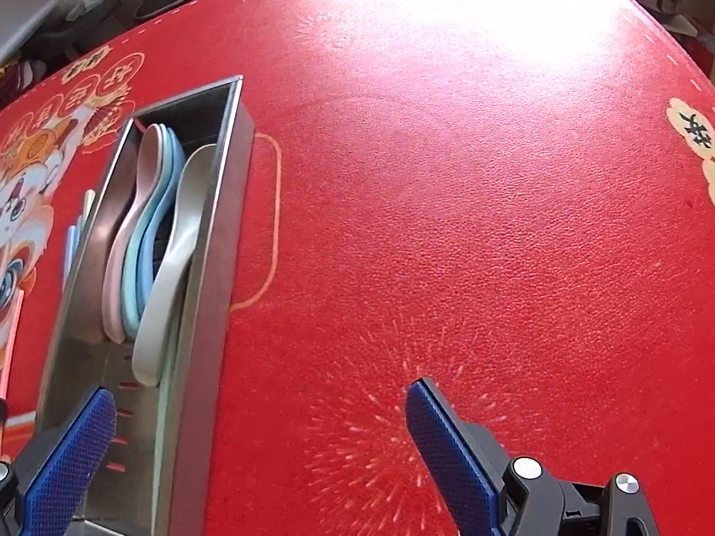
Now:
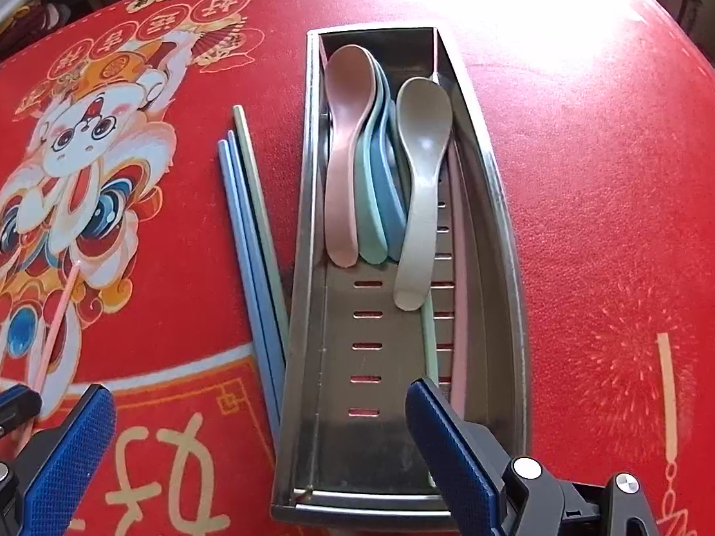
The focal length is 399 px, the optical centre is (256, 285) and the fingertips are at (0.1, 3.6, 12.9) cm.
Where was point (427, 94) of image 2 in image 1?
[205, 163]
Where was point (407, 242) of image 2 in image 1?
[142, 322]
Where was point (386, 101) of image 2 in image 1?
[173, 177]
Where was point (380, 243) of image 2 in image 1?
[128, 322]
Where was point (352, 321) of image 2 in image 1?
[118, 390]
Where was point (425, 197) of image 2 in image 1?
[165, 278]
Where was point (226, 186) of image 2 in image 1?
[64, 269]
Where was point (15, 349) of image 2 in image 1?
out of view
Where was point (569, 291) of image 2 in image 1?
[323, 373]
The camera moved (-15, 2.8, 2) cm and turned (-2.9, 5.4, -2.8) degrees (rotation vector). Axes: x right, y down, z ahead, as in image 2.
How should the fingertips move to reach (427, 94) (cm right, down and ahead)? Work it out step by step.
Same point in image 1: (205, 163)
Lens distortion: too large to triangulate
Estimated depth ~ 20.7 cm
Right of the camera ~ 10.5 cm
Down from the camera ~ -11.7 cm
Offset = (right, down, depth) - fingertips = (10.5, -11.7, 20.7) - (0.1, 3.6, 12.9) = (10.4, -15.3, 7.8) cm
Between the fingers? no
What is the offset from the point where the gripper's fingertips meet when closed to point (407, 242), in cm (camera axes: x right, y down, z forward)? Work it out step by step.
Same point in image 1: (142, 322)
Lens distortion: small
With the camera's turn undone = (142, 322) rotated by (2.9, -5.4, 2.8) degrees = (99, 296)
Parallax in x = 99 - 407 = -308 px
Pixels from centre = 99 - 256 = -157 px
Depth = (focal length * move right - pixels from centre * move ahead) / parallax = (399 * (-15) - (-157) * 2) / (-308) = (-5985 - (-314)) / (-308) = -5671 / (-308) = 18.4 cm
Right of the camera ~ 7.4 cm
Down from the camera ~ -2.1 cm
Offset = (right, down, depth) - fingertips = (7.4, -2.1, 18.4) - (0.1, 3.6, 12.9) = (7.3, -5.7, 5.5) cm
Between the fingers? no
